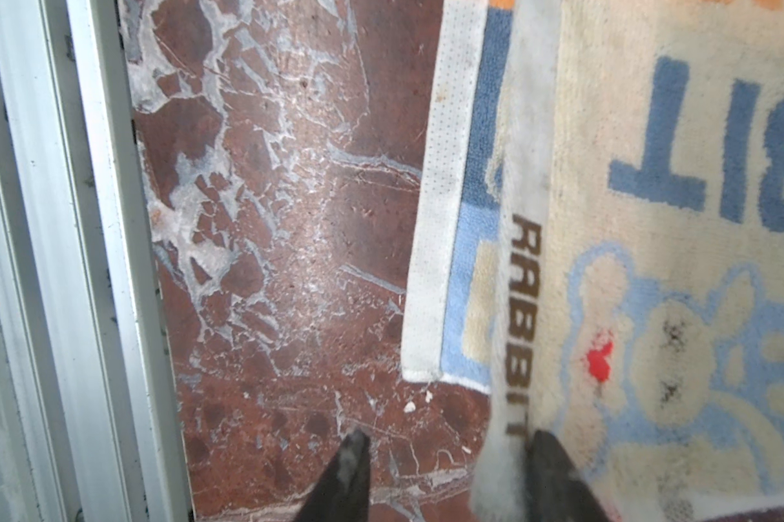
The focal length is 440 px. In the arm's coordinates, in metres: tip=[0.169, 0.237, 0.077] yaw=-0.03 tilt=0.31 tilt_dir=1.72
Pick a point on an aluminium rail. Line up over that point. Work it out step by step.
Aluminium rail: at (41, 148)
Where the gripper would land: (450, 319)
Error right in the picture ≈ -0.153 m
Error up in the picture ≈ 0.057 m
Picture right, in the arm's axes = (cos(yaw), sin(yaw)) = (cos(-0.03), sin(-0.03)) = (1.000, -0.030)
Picture up, in the arm's axes = (-sin(yaw), cos(yaw)) = (0.030, 1.000)
Move = error right × picture right + error up × picture up = -0.153 × (1.000, -0.030) + 0.057 × (0.030, 1.000) = (-0.151, 0.062) m
New position = tip + move = (0.169, 0.237) + (-0.151, 0.062) = (0.018, 0.299) m
Distance to move = √((-0.151)² + 0.062²) = 0.163 m
Already lined up (within 0.02 m)? 0.163 ≥ 0.02, so no
